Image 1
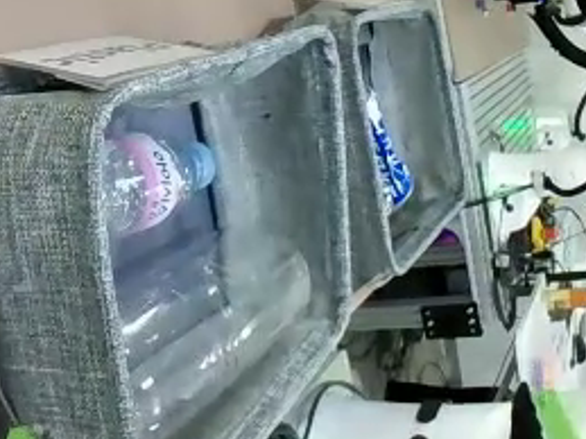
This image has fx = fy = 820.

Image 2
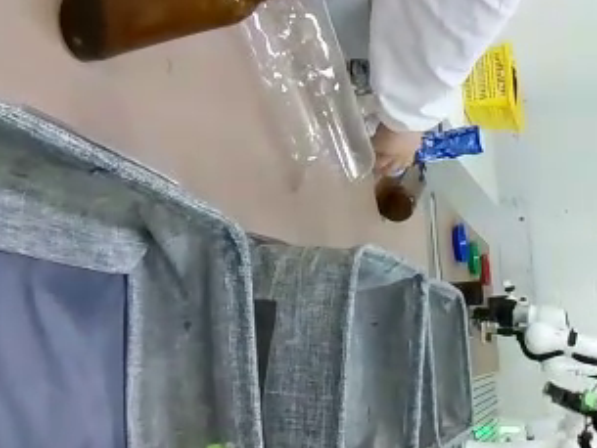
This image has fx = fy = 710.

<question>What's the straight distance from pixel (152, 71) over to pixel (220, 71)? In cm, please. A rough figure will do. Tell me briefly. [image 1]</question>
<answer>The segment joining pixel (152, 71) and pixel (220, 71) has a length of 6 centimetres.</answer>
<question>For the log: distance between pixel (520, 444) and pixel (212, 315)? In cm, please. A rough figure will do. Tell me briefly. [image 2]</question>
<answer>In the real scene, pixel (520, 444) and pixel (212, 315) are separated by 198 centimetres, point to point.</answer>
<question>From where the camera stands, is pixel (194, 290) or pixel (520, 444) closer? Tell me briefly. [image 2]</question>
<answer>Between pixel (194, 290) and pixel (520, 444), the lens is nearest to pixel (194, 290).</answer>
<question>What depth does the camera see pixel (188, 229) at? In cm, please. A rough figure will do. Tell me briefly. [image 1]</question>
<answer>Looking through the camera, pixel (188, 229) is about 54 centimetres away.</answer>
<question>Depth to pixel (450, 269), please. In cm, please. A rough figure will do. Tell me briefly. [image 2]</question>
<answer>The z-distance from the camera to pixel (450, 269) is 224 centimetres.</answer>
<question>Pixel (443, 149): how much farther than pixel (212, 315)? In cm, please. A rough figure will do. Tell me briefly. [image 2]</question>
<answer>Pixel (443, 149) sits deeper in the scene than pixel (212, 315), by 76 centimetres.</answer>
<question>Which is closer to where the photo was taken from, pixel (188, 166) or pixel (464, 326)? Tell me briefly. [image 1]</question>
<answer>Of pixel (188, 166) and pixel (464, 326), the one in front from the camera's view is pixel (188, 166).</answer>
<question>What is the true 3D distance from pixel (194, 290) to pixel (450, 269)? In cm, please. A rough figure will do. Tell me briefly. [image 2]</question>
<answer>The distance separating pixel (194, 290) and pixel (450, 269) is roughly 187 centimetres.</answer>
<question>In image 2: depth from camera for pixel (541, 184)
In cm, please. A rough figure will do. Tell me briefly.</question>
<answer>Pixel (541, 184) appears at a camera distance of 360 centimetres.</answer>
